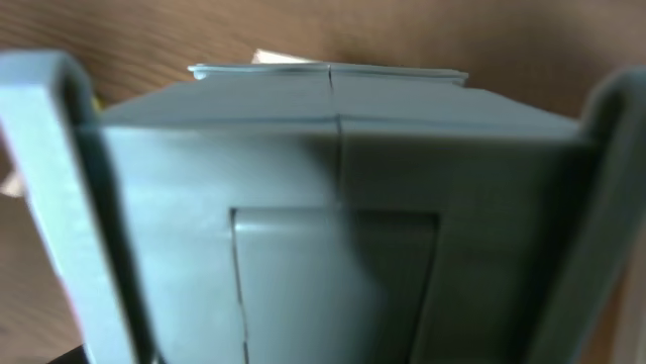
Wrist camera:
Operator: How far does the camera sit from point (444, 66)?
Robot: About 25.0 centimetres.
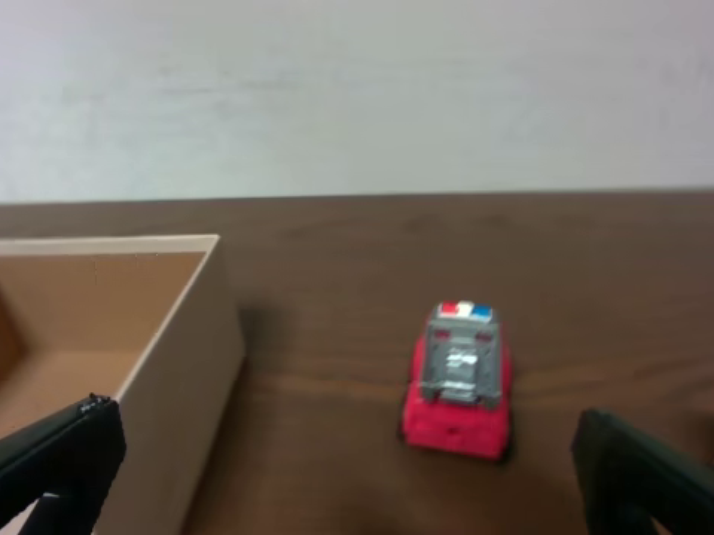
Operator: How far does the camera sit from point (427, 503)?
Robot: About 25.7 centimetres.
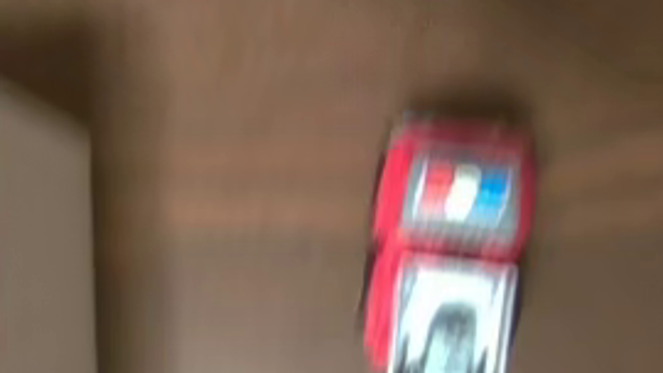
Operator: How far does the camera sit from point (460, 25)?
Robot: About 35.5 centimetres.
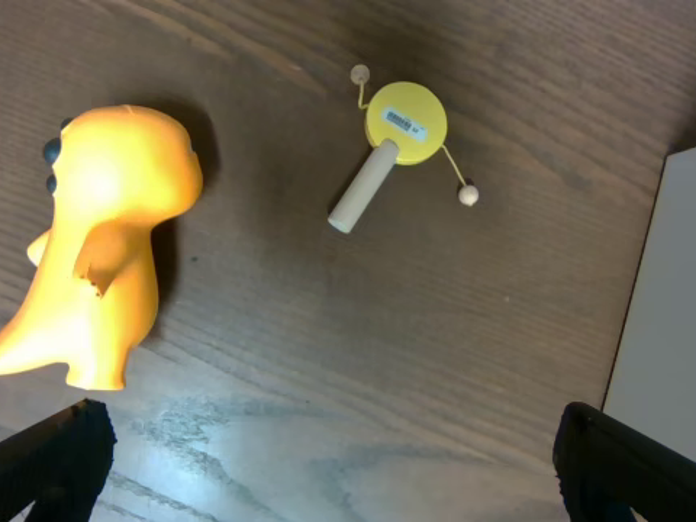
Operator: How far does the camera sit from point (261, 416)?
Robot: About 27.4 centimetres.
